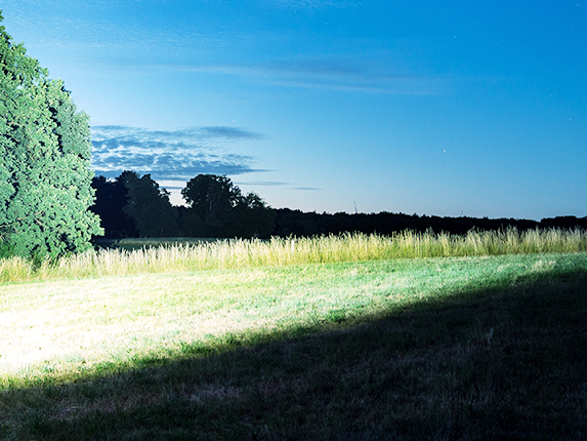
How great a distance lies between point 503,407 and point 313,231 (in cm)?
5381

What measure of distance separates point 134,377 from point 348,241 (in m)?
18.3

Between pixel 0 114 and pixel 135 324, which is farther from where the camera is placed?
pixel 0 114

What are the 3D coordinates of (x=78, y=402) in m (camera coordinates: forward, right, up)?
(10.34, -2.60, -2.20)

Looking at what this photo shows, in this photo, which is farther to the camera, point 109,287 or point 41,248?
point 41,248

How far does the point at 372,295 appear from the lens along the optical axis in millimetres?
17646

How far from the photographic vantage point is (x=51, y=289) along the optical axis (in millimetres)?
24729

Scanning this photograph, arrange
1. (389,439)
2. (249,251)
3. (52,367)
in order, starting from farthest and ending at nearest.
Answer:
(249,251) > (52,367) > (389,439)

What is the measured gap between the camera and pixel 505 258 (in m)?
23.6

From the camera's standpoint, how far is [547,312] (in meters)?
14.2

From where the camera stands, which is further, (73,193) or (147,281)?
(73,193)

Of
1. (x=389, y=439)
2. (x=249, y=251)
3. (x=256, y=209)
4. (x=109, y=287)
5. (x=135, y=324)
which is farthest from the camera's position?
(x=256, y=209)

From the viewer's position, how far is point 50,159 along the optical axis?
33748mm

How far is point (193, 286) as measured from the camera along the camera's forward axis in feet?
73.4

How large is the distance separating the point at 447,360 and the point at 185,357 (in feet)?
13.0

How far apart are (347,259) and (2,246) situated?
13595mm

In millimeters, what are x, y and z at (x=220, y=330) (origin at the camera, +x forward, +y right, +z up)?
(15105, -1283, -1931)

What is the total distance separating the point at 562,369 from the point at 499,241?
62.6 feet

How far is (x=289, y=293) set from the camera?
19.3 m

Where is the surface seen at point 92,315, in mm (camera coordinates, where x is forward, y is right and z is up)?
(18617, -4383, -2067)

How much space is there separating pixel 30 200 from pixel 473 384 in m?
26.3

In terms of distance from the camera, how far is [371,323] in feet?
47.5

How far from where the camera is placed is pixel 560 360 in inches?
439
